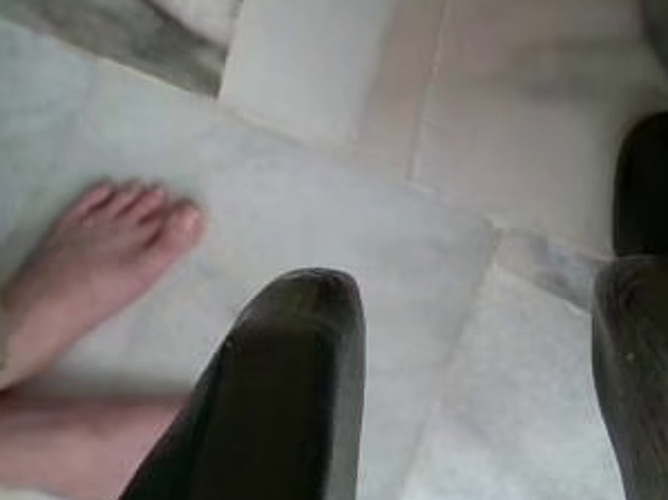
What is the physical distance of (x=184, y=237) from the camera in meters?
0.700

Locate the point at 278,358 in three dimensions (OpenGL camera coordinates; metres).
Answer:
(-0.004, -0.009, -0.075)

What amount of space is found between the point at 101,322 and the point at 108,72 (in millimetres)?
197

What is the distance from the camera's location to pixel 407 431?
67.6 cm

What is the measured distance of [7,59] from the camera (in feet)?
2.449

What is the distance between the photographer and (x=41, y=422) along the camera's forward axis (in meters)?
0.690

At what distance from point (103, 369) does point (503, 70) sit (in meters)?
0.389

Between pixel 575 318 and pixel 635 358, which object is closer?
pixel 635 358

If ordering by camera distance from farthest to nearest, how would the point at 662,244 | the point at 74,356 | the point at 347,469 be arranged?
1. the point at 74,356
2. the point at 662,244
3. the point at 347,469

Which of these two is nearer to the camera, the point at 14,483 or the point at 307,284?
the point at 307,284

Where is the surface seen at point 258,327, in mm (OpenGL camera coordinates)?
(-7, -7, -80)

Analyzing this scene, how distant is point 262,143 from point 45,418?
26.1 cm

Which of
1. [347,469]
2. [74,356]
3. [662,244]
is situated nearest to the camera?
[347,469]

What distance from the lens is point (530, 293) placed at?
659 millimetres

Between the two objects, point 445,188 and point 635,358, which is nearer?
point 635,358

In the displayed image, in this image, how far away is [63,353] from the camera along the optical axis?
73.6 centimetres

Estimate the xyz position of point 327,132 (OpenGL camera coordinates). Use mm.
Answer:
(-4, 90, -690)

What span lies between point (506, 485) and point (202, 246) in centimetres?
29.4

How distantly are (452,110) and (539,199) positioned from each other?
0.306 feet

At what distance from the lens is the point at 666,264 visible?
3.68 inches

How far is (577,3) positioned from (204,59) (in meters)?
0.288

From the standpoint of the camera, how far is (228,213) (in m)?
0.709

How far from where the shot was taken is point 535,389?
2.157ft
